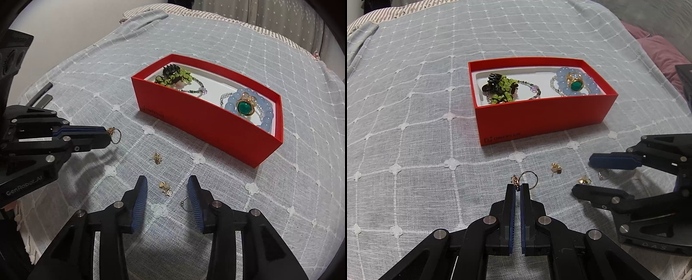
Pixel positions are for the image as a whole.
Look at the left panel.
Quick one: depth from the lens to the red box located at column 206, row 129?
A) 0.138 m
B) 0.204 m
A)

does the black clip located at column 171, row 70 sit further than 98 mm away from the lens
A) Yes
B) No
A)

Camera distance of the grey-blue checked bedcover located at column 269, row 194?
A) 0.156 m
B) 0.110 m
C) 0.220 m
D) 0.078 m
B)

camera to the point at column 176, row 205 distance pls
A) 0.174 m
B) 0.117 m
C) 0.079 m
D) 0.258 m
B)

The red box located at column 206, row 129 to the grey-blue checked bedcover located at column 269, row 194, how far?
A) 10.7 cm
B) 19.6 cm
A)

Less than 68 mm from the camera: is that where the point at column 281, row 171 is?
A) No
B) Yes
A)

